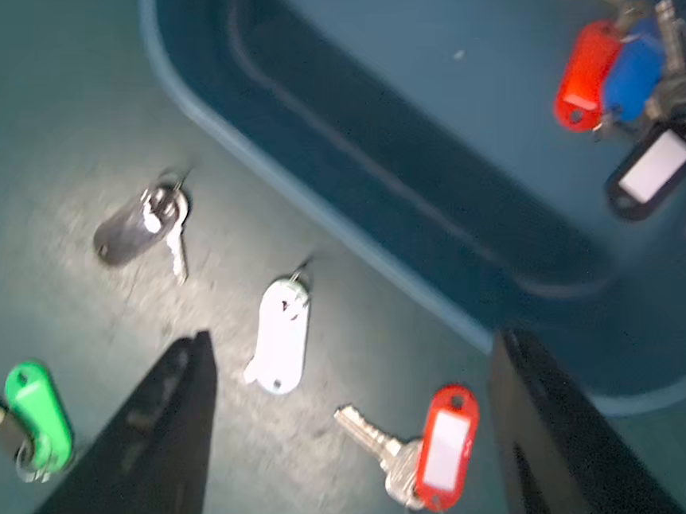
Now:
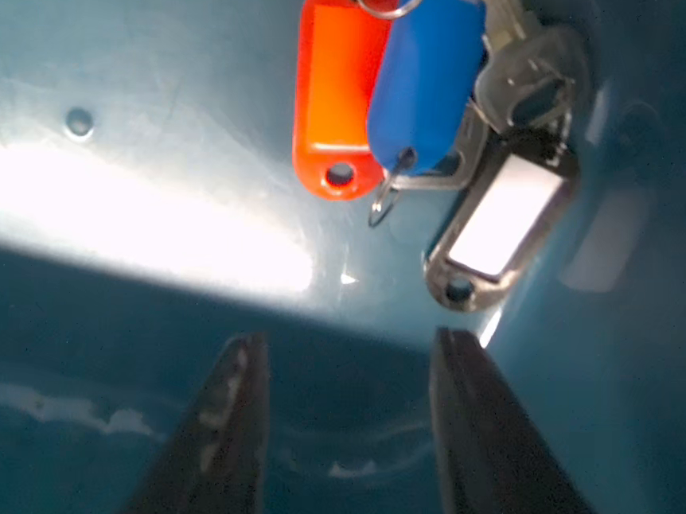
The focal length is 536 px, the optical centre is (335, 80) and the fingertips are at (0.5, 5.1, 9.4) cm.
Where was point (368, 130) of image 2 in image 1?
[597, 95]
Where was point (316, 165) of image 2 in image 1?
[566, 108]
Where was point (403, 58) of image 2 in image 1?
[623, 64]
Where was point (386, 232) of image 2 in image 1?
[588, 161]
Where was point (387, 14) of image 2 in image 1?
[620, 40]
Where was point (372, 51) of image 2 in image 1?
[608, 57]
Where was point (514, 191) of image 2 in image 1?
[663, 153]
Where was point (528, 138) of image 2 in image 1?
[675, 127]
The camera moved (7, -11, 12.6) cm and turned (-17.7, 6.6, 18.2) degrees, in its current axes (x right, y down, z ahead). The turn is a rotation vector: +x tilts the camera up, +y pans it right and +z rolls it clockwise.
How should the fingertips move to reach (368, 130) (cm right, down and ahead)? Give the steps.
Match in image 1: (597, 95)
Lens distortion: small
With the camera's turn undone = (597, 95) rotated by (17.7, -6.6, -18.2) degrees = (504, -145)
Parallax in y = -145 − 130 = -275 px
Pixels from centre = -145 − 80 = -225 px
Depth = (focal length × move down − pixels from centre × move ahead) ÷ parallax = (536 × (-11) − (-225) × 12.6) ÷ (-275) = (-5896 − (-2835)) ÷ (-275) = -3061 ÷ (-275) = 11.1 cm
Right of the camera = (x − centre x) × depth ÷ focal length = (368 − 335) × 11.1 ÷ 536 = 0.7 cm
Down from the camera = (y − centre y) × depth ÷ focal length = (130 − 80) × 11.1 ÷ 536 = 1.0 cm
Offset = (right, down, depth) − fingertips = (0.7, 1.0, 11.1) − (0.5, 5.1, 9.4) = (0.2, -4.1, 1.7) cm
Is that point where the fingertips would close? no
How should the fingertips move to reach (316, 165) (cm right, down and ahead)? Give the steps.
Match in image 1: (566, 108)
Lens distortion: small
With the camera's turn undone = (566, 108) rotated by (17.7, -6.6, -18.2) degrees = (477, -122)
Parallax in y = -122 − 165 = -287 px
Pixels from centre = -122 − 80 = -202 px
Depth = (focal length × move down − pixels from centre × move ahead) ÷ parallax = (536 × (-11) − (-202) × 12.6) ÷ (-287) = (-5896 − (-2545.2)) ÷ (-287) = -3350.8 ÷ (-287) = 11.7 cm
Right of the camera ≈ -0.4 cm
Down from the camera ≈ 1.7 cm
Offset = (right, down, depth) − fingertips = (-0.4, 1.7, 11.7) − (0.5, 5.1, 9.4) = (-0.9, -3.4, 2.3) cm
Is that point where the fingertips would close? no
